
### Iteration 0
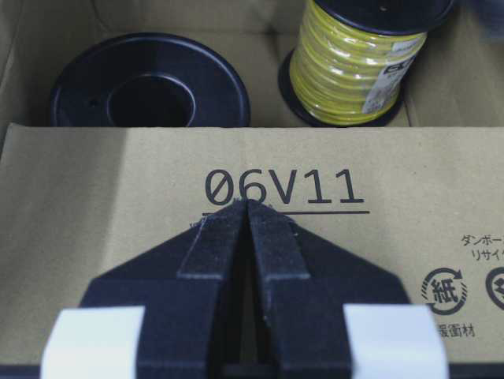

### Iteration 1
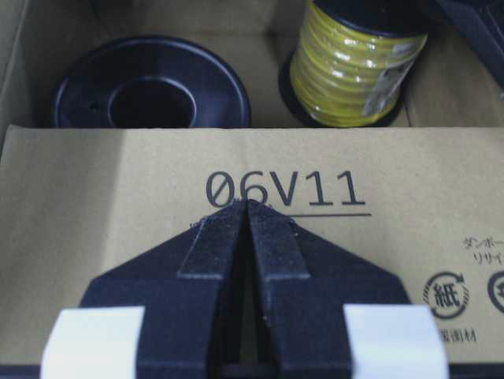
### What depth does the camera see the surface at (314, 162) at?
Looks like 7.1 inches.

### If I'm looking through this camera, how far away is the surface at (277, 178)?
Approximately 7.0 inches.

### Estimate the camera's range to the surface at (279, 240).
I'd say 4.7 inches.

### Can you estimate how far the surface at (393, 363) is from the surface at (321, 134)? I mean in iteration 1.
4.7 inches or so.

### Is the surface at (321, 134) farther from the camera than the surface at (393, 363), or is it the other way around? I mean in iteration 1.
The more distant is the surface at (321, 134).

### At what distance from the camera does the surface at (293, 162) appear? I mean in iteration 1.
Around 7.1 inches.

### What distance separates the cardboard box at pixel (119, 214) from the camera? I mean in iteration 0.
Approximately 6.4 inches.

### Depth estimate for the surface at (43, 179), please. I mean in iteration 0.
About 6.6 inches from the camera.

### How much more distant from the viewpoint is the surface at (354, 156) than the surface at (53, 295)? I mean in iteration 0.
About 1.2 inches further away.

